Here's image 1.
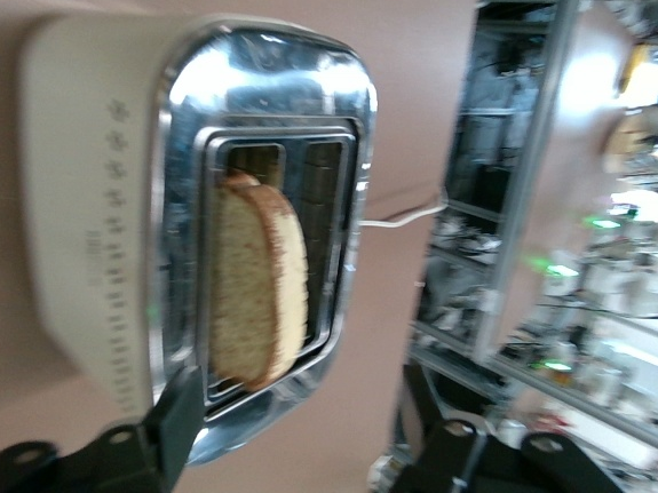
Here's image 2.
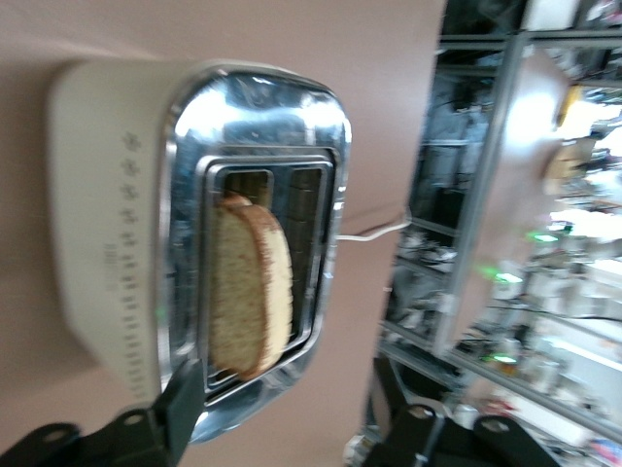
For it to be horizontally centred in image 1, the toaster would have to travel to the right.
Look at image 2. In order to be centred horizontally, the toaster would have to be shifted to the right.
